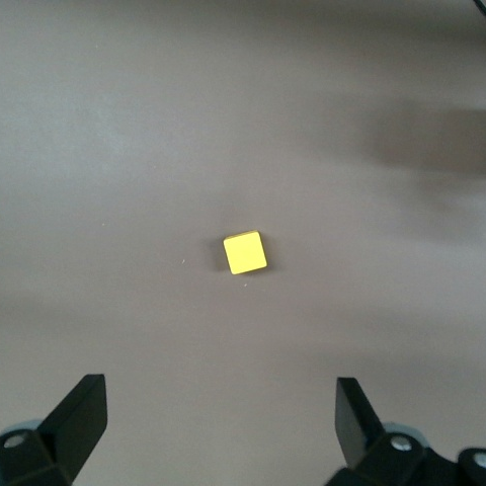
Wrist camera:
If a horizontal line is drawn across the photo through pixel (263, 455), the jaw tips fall above it.
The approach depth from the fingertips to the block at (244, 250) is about 378 millimeters.
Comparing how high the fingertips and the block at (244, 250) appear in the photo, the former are lower.
